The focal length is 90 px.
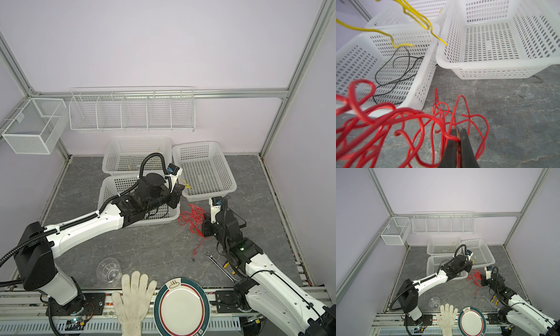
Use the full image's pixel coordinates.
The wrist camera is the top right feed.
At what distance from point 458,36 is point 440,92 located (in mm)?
198

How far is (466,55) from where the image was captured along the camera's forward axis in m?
0.320

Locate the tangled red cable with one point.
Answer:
(414, 116)

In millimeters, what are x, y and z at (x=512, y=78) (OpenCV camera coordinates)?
(180, -14, 242)

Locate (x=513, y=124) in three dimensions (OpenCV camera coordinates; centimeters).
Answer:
(14.3, 8.2, 19.5)

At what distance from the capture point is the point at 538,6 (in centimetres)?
21.7

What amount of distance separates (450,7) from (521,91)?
0.331m

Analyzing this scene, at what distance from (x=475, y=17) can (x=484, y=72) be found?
0.299 m

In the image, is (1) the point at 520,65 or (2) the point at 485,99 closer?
(1) the point at 520,65

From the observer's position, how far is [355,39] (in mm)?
378

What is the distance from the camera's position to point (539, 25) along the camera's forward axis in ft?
0.691

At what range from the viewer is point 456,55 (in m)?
0.291

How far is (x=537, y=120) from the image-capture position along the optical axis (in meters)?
0.185

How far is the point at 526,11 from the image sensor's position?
26.4cm

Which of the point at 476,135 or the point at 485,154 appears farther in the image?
the point at 476,135

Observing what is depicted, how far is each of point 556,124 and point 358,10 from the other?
1.036 metres

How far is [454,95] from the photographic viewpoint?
0.876 ft

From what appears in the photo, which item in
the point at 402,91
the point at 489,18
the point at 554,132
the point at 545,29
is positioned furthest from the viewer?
the point at 489,18
